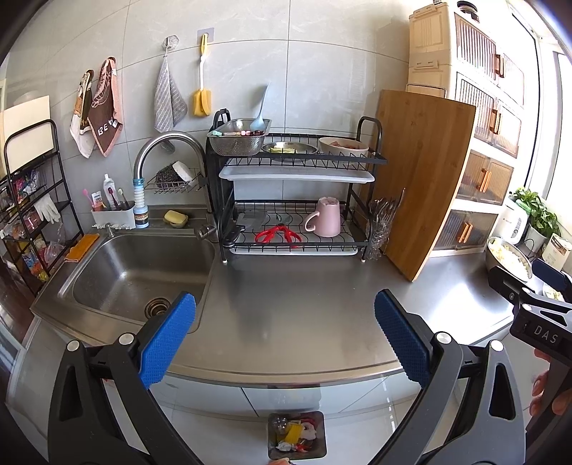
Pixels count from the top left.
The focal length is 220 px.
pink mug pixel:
(327, 218)
